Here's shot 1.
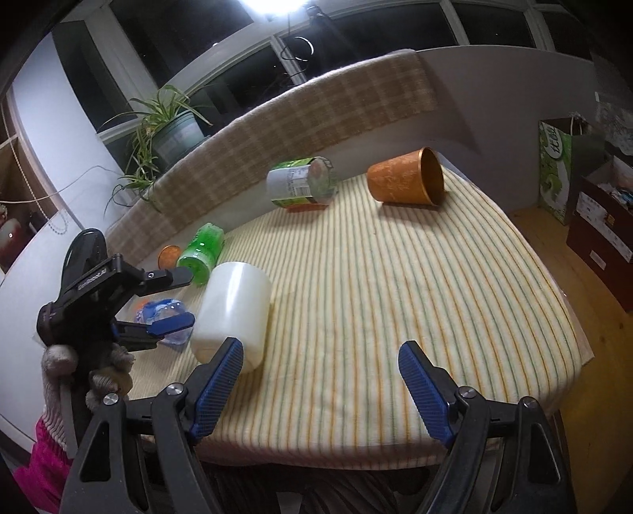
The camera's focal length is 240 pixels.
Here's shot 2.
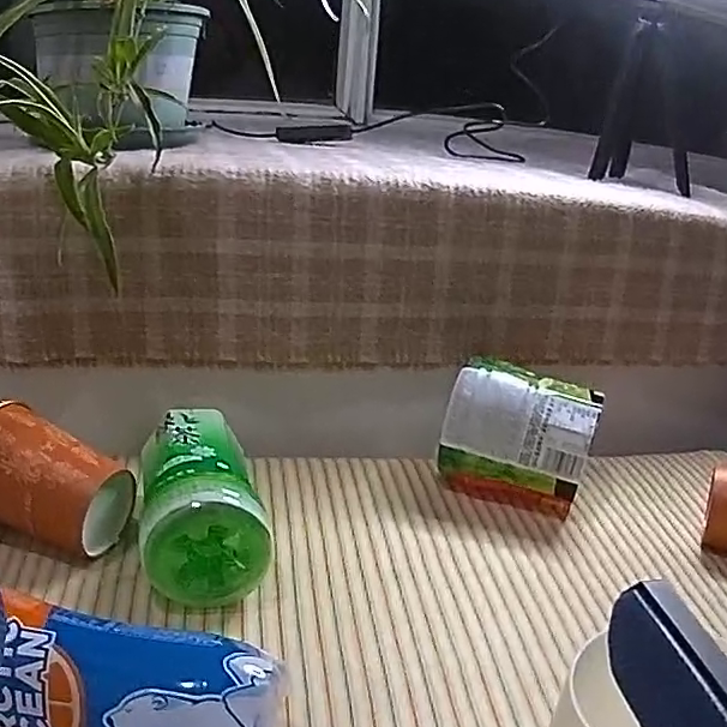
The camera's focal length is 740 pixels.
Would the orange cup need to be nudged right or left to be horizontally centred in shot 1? left
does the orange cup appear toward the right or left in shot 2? left
